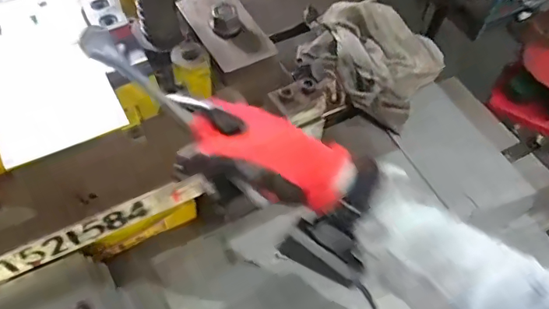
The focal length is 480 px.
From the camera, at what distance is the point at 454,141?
76.6 cm

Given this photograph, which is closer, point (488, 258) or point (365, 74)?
point (488, 258)

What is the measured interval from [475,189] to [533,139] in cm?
57.9

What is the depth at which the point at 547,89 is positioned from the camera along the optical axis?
3.683 feet

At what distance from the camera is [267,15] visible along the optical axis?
3.531ft

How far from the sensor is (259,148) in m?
0.36

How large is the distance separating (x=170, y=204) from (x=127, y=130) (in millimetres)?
102

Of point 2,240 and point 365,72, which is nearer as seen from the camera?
point 2,240

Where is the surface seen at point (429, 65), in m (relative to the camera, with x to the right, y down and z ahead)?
(0.258, -0.146, 0.832)

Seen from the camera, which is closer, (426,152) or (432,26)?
(426,152)

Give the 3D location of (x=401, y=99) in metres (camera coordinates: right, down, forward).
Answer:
(0.200, -0.085, 0.783)

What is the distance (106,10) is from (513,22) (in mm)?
2562

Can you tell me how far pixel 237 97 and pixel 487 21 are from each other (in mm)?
2216

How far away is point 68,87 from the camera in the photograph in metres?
0.50

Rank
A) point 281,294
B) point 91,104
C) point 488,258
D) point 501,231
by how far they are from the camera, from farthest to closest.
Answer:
point 501,231 → point 281,294 → point 91,104 → point 488,258

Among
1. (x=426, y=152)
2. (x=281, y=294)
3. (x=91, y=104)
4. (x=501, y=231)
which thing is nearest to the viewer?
(x=91, y=104)

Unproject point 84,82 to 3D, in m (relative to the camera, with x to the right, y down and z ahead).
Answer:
(-0.199, -0.074, 0.505)

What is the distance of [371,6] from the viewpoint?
838 mm

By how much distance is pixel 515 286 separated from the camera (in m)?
0.34

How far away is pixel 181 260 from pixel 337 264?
0.948 ft

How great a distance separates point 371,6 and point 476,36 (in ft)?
6.34

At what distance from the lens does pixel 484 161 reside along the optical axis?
29.41 inches

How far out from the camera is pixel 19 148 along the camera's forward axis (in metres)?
0.46
